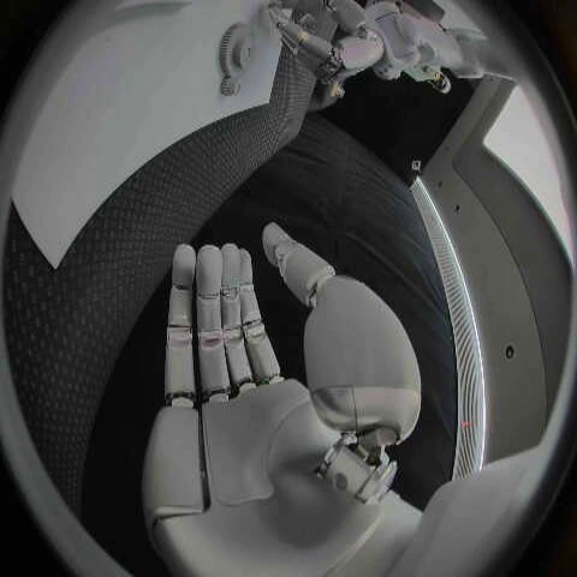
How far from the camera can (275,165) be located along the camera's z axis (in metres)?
0.970

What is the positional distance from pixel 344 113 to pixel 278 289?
2284 mm

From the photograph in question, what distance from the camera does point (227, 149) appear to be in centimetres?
22.5

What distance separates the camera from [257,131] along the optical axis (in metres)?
0.281

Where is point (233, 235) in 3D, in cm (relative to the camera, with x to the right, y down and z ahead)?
(-22.3, -18.8, 68.2)

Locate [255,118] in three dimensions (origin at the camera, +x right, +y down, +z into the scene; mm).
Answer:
(-56, -265, 246)

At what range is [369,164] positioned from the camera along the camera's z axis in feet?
5.037

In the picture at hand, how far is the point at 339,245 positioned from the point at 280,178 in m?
0.495

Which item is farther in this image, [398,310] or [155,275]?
[398,310]

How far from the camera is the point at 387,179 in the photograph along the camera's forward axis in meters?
1.560

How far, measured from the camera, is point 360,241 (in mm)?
919

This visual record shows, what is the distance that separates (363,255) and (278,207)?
0.539 meters

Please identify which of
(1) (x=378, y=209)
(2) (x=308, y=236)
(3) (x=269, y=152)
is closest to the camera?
(3) (x=269, y=152)

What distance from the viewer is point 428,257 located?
122.6 cm

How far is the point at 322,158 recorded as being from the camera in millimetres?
1199

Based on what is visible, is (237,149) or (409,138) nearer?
(237,149)

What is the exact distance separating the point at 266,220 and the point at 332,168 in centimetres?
82.0

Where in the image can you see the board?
(119, 120)
